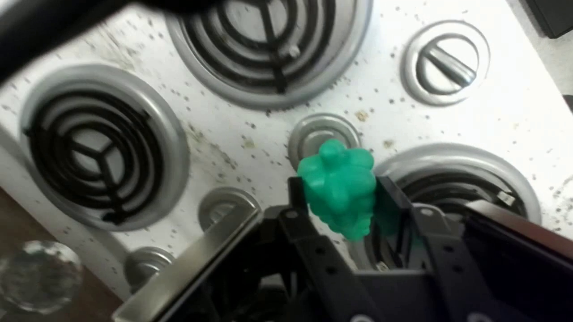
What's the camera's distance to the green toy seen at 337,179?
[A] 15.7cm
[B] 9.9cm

[A] 15.7cm

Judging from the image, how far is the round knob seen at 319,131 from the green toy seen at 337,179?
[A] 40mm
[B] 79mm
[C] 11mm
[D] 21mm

[B] 79mm

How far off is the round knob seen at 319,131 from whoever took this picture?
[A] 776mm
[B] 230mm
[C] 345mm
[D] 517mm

[B] 230mm

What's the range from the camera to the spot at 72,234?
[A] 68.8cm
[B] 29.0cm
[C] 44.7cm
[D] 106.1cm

[B] 29.0cm

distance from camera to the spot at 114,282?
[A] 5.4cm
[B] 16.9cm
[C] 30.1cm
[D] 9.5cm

[C] 30.1cm

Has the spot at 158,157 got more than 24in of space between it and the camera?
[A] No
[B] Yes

[A] No

